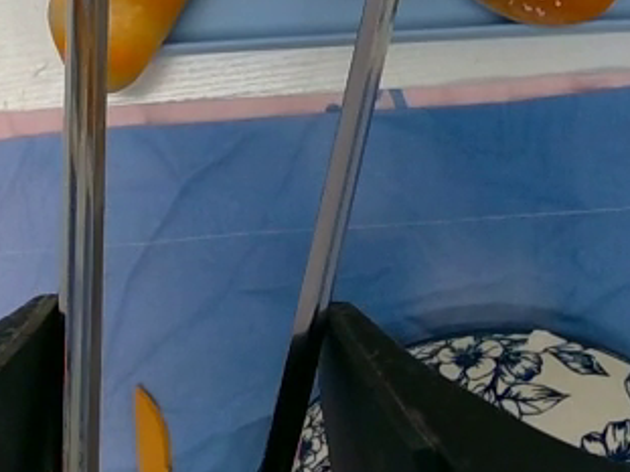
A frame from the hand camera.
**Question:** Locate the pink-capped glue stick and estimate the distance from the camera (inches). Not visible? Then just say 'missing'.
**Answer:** missing

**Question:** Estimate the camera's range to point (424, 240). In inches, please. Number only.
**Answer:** 13.2

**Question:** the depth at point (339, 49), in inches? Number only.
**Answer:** 12.9

